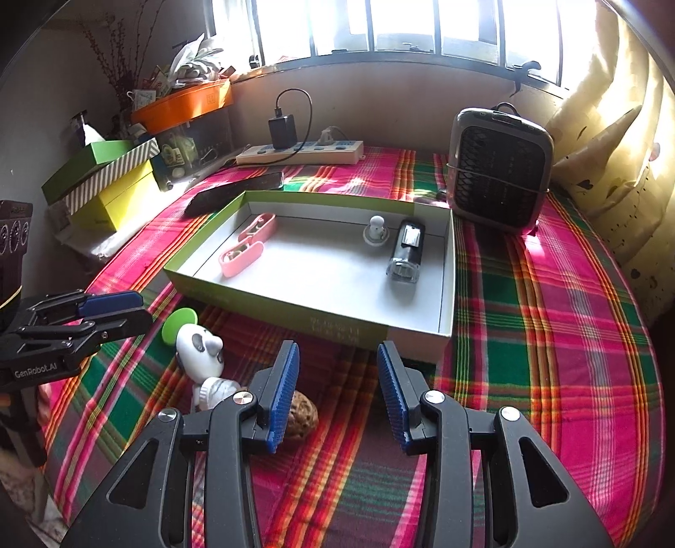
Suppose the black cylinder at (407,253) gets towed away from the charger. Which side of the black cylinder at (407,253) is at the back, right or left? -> Left.
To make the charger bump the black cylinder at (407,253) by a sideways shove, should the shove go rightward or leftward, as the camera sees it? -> Rightward.
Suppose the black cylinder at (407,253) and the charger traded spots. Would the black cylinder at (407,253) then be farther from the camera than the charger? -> Yes.
